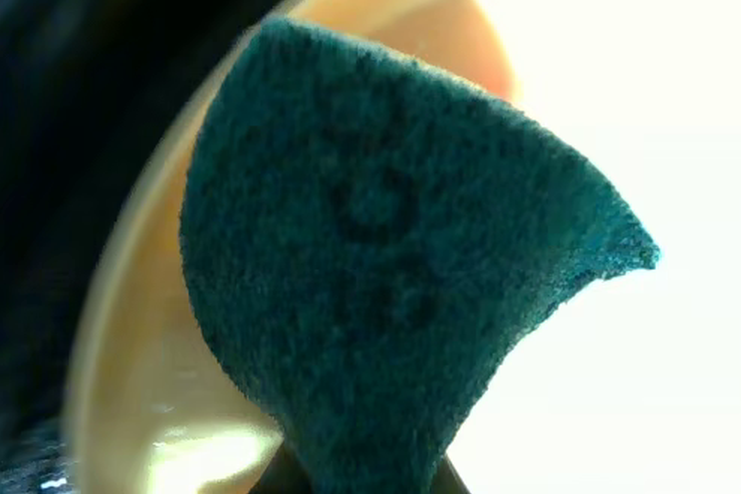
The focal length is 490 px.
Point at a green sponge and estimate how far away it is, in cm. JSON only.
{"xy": [401, 222], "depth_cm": 6.3}
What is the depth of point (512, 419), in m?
0.128
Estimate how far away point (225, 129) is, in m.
0.068
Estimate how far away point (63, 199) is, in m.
0.078
